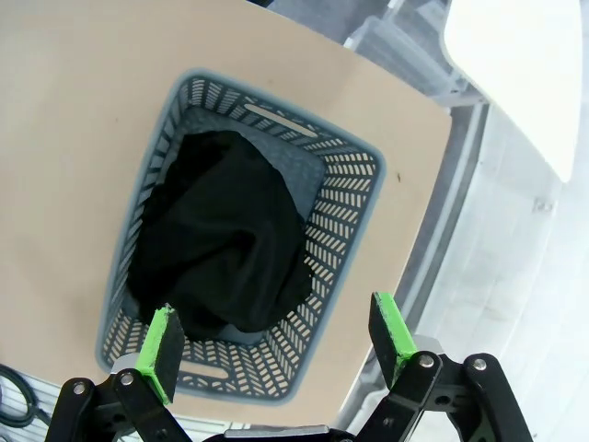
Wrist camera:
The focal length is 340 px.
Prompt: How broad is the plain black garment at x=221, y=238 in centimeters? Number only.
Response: 18.0

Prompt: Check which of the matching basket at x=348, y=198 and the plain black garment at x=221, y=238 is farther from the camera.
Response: matching basket

